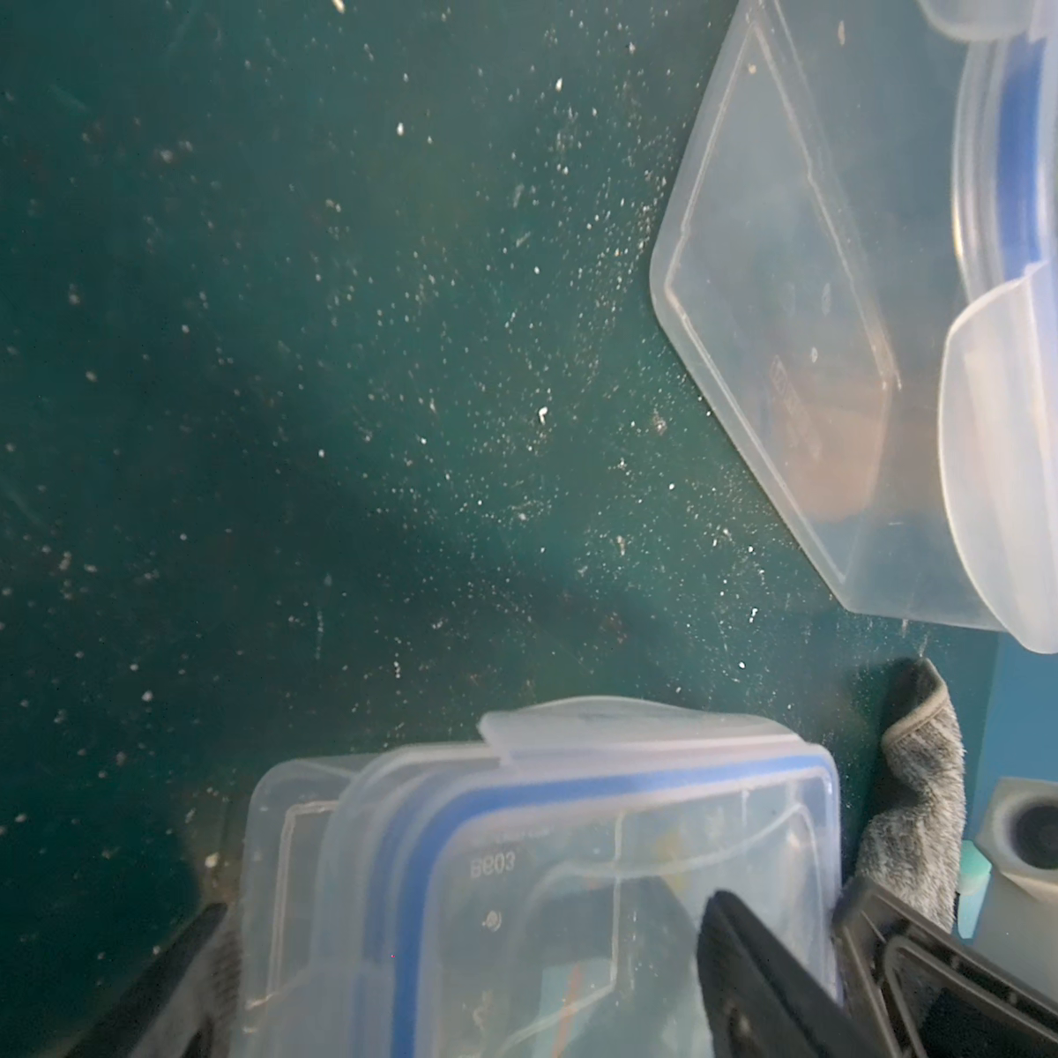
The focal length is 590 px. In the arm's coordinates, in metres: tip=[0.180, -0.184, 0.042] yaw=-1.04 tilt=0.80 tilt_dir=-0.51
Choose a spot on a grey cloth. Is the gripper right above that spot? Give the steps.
Grey cloth: pixel (912, 839)
Where the gripper would land: (359, 830)
Gap right in the image ~ 0.318 m
Gap up in the image ~ -0.103 m
Image right, in the arm's axes = (cos(yaw), sin(yaw)) = (cos(-1.04), sin(-1.04)) = (0.506, -0.862)
Image up, in the arm's axes = (-sin(yaw), cos(yaw)) = (0.862, 0.506)
Move = gap right * image right + gap up * image up = 0.318 * (0.506, -0.862) + (-0.103) * (0.862, 0.506) = (0.072, -0.326) m
Target = tip + move = (0.180, -0.184) + (0.072, -0.326) = (0.252, -0.510) m
Distance to move = sqrt(0.072**2 + (-0.326)**2) = 0.334 m
Lined up (within 0.02 m)? 0.334 >= 0.02, so no
